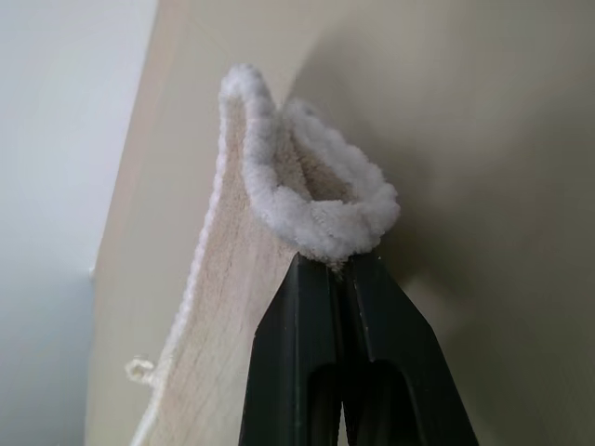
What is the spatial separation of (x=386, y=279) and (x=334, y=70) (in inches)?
3.55

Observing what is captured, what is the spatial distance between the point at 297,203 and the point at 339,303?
23mm

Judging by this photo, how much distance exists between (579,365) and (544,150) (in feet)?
0.141

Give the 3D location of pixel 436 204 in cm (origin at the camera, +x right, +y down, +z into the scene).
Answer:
(3.5, -0.4, 9.0)

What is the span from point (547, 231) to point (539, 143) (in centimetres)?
1.9

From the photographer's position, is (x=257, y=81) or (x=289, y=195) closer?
(x=289, y=195)

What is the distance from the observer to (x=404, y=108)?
0.332ft

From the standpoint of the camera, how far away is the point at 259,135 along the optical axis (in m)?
0.100

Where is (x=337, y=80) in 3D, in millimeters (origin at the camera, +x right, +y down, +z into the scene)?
(15, -50, 128)

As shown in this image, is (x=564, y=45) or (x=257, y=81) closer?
(x=564, y=45)

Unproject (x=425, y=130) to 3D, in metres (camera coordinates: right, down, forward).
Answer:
(0.034, -0.024, 0.095)

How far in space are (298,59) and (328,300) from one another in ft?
0.390

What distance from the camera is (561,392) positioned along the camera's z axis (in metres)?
0.069

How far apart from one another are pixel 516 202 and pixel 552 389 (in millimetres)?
38

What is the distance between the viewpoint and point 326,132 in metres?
0.106

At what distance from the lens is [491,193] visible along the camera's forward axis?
82mm

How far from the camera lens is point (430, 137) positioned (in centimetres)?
9.4

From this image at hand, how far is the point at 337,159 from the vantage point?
0.319ft

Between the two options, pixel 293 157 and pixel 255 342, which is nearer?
pixel 255 342

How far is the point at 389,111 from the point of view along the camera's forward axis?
0.345 feet

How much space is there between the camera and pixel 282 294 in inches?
2.68
